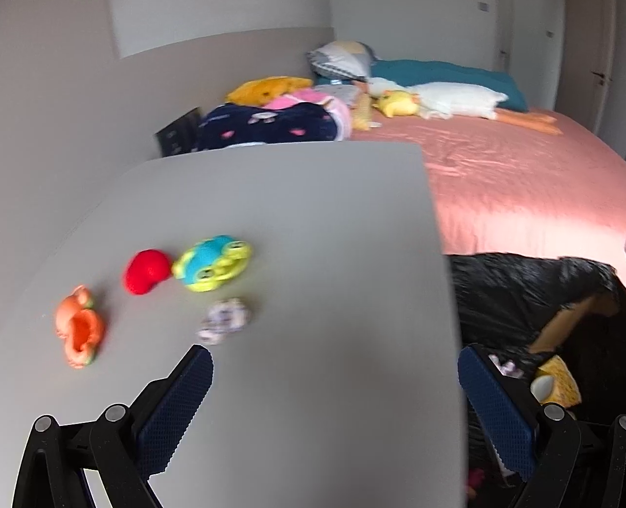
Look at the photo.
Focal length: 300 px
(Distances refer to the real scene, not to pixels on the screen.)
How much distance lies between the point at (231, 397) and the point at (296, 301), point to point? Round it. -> 3 inches
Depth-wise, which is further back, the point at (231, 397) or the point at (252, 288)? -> the point at (252, 288)
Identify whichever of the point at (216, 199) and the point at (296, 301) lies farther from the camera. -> the point at (216, 199)
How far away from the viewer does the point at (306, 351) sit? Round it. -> 7 inches
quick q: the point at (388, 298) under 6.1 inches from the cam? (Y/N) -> N
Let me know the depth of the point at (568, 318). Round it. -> 14 inches
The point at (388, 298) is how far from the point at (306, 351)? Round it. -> 3 inches
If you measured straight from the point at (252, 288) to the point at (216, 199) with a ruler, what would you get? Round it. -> 6 inches
